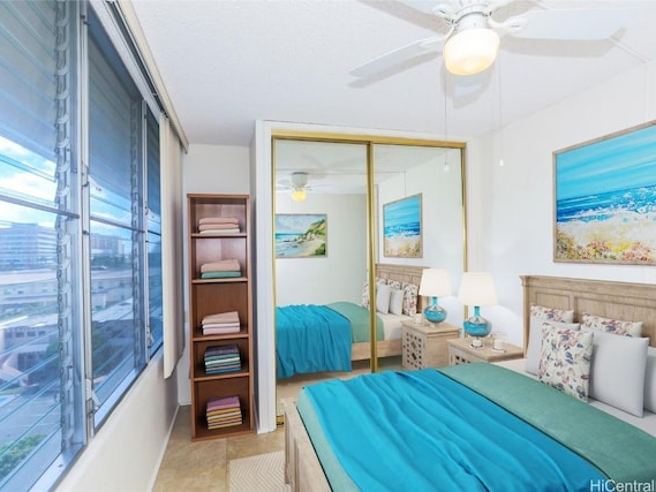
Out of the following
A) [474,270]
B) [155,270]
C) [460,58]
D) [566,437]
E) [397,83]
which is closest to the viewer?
[460,58]

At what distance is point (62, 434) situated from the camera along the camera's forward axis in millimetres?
1205

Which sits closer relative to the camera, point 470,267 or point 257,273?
point 257,273

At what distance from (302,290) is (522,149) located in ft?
7.52

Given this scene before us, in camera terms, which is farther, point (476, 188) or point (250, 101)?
point (476, 188)

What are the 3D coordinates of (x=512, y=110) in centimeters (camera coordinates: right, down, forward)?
(148, -110, 279)

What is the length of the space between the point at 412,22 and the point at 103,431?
2.37 meters

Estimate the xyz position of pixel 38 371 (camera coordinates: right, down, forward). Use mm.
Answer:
(-930, 403, 1052)

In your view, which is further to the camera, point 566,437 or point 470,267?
point 470,267

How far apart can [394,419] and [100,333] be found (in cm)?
148

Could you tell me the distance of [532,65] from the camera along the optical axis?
2.10m

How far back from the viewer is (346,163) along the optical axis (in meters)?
3.27

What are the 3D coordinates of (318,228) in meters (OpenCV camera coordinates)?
(-0.10, -0.17, 3.29)

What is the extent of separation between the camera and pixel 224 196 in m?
2.79

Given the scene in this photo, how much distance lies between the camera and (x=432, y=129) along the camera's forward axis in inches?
127

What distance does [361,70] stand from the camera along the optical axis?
160cm

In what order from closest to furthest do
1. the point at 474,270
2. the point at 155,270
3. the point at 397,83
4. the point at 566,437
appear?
the point at 566,437 < the point at 397,83 < the point at 155,270 < the point at 474,270

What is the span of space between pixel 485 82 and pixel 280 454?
3.04m

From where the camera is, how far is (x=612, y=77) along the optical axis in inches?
89.9

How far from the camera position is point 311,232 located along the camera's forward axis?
3256mm

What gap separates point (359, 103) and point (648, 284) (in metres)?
2.18

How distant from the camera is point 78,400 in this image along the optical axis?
4.23 ft

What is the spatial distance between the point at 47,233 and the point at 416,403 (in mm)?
1797
